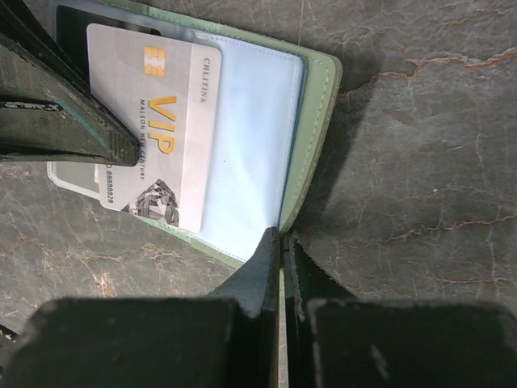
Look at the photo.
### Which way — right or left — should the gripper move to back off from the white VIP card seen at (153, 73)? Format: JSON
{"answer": "right"}

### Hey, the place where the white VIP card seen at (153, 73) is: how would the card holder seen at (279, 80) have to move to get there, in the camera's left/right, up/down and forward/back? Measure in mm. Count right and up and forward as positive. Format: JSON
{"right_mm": -53, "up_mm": 9, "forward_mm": 18}

